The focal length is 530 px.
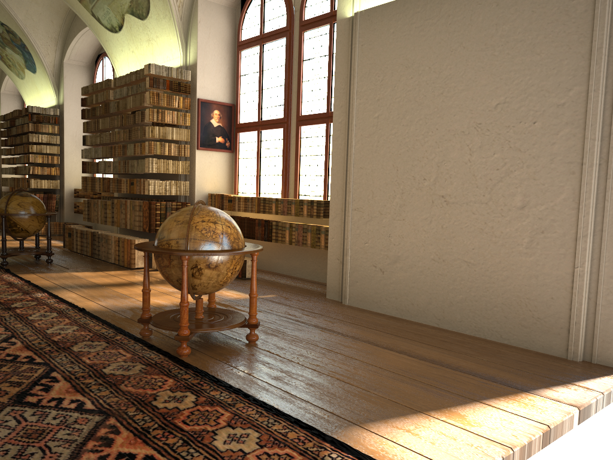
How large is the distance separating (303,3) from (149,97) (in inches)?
129

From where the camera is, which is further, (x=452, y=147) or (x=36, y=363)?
(x=452, y=147)

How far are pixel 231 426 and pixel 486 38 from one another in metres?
4.79

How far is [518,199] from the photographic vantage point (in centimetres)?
555

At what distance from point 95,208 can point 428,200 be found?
8.52 metres

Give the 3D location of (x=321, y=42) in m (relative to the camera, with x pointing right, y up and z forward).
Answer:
(0.25, 3.37, 9.06)

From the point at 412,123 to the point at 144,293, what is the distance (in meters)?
3.73

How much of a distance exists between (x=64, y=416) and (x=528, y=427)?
3124 millimetres

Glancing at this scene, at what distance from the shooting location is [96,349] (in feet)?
16.2

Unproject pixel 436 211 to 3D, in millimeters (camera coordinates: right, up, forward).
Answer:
(1542, 343, 6313)

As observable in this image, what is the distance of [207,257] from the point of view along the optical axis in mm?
4967

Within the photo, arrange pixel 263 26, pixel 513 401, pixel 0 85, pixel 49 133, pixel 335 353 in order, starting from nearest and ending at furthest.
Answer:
pixel 513 401 < pixel 335 353 < pixel 263 26 < pixel 49 133 < pixel 0 85

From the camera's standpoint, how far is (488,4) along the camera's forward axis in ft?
18.8

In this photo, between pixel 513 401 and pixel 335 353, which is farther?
pixel 335 353

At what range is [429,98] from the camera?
20.8ft

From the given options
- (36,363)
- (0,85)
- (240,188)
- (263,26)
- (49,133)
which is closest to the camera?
(36,363)

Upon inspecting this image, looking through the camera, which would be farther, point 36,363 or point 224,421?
point 36,363

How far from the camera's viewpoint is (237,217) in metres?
9.95

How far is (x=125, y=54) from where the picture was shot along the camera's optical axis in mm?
12252

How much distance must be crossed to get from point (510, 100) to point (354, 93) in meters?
2.25

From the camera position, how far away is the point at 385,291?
6936 mm

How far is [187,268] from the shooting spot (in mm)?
4965

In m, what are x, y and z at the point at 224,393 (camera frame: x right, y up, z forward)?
(-0.62, -1.15, 3.98)
